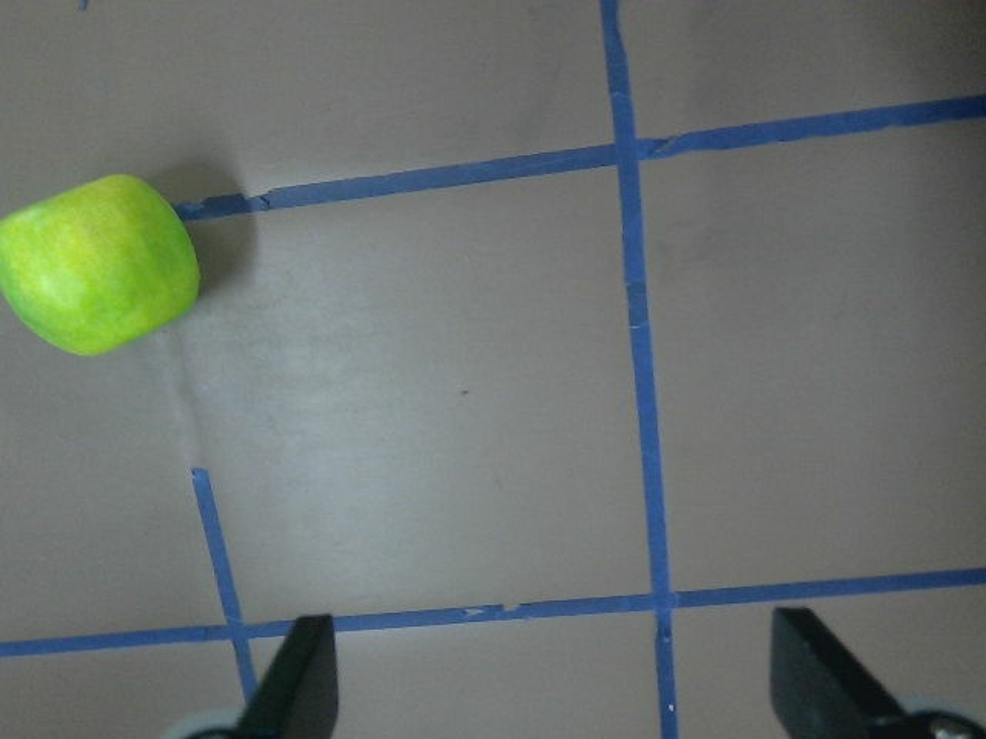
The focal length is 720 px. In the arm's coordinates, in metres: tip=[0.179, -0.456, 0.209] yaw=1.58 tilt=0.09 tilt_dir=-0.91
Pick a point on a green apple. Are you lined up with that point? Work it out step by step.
Green apple: at (97, 257)
Going straight down, the gripper lands at: (549, 411)
Gap right in the picture: about -0.187 m
Gap up in the picture: about 0.084 m
Picture right, in the arm's axes = (cos(yaw), sin(yaw)) = (cos(1.58), sin(1.58)) = (-0.009, 1.000)
Picture up, in the arm's axes = (-sin(yaw), cos(yaw)) = (-1.000, -0.009)
Move = gap right * picture right + gap up * picture up = -0.187 * (-0.009, 1.000) + 0.084 * (-1.000, -0.009) = (-0.082, -0.188) m
Goal = tip + move = (0.179, -0.456) + (-0.082, -0.188) = (0.097, -0.644) m
Distance to move = sqrt((-0.082)^2 + (-0.188)^2) = 0.205 m
Lined up (within 0.02 m)? 0.205 >= 0.02, so no
